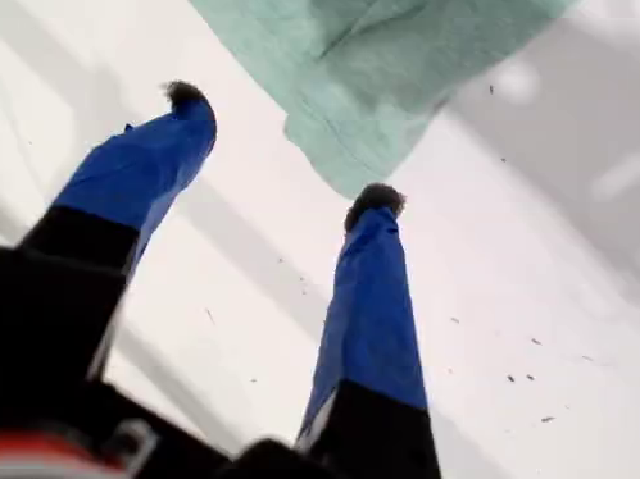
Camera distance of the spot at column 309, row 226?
~0.276 m
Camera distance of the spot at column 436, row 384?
~0.286 m
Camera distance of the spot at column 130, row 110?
~0.294 m
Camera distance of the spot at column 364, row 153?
~0.241 m
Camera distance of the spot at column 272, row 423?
~0.364 m
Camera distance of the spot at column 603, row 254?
~0.215 m
